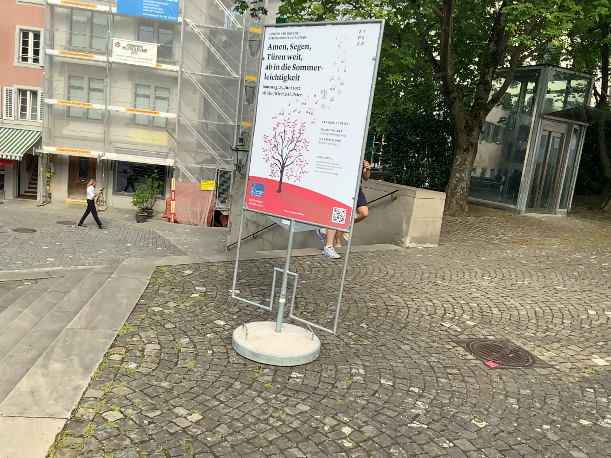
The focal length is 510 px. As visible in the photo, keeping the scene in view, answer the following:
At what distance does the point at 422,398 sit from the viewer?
10.0 feet

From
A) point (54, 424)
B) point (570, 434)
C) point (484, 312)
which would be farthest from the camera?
point (484, 312)

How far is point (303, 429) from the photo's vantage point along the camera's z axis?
255 centimetres

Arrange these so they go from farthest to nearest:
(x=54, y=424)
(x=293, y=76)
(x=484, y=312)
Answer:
(x=484, y=312), (x=293, y=76), (x=54, y=424)

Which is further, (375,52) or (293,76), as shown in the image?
(293,76)

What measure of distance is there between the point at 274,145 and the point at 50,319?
2.10 meters

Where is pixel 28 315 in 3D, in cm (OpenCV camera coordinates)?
(-212, 67, 396)

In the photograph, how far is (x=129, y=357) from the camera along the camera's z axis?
3.08 metres

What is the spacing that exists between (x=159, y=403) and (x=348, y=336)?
1680 mm

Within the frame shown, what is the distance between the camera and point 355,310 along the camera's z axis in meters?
4.53

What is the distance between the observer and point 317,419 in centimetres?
266

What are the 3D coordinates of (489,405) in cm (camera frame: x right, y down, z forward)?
(114, 107, 308)

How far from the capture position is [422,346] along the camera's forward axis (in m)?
3.91

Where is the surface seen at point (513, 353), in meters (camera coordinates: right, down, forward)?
(1.66, 0.97, 3.98)

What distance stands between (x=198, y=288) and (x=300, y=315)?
0.98 m

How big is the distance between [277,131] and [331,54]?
0.65 meters

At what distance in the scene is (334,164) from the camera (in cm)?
335

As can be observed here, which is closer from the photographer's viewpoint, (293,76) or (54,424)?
(54,424)

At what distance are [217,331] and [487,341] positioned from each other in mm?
2187

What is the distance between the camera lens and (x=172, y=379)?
2.90 metres

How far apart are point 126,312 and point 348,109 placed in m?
2.12

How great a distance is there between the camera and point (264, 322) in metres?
3.82
